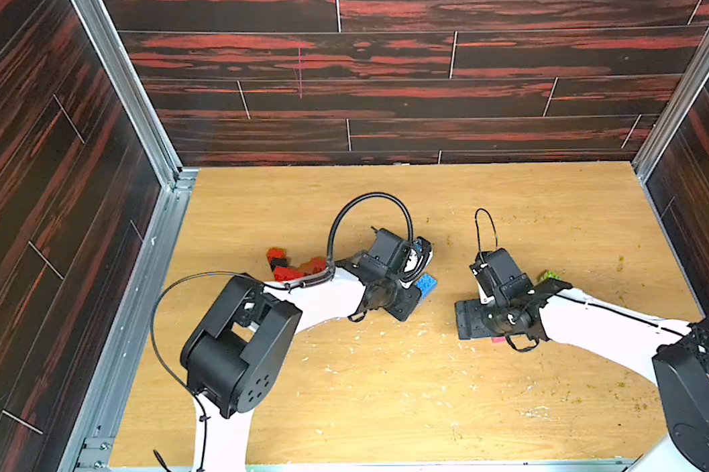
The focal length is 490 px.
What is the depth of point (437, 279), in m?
1.021
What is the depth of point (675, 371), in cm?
45.9
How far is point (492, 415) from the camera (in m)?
0.860
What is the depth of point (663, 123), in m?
1.114
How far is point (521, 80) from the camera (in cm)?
104.1
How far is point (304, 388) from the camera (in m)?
0.894
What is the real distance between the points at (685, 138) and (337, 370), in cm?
90.5
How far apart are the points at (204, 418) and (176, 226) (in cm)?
68.4
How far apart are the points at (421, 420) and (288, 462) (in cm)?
23.5
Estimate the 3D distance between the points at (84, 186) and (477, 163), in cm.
84.5
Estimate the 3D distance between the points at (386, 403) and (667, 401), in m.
0.502
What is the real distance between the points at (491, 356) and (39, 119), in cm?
87.9
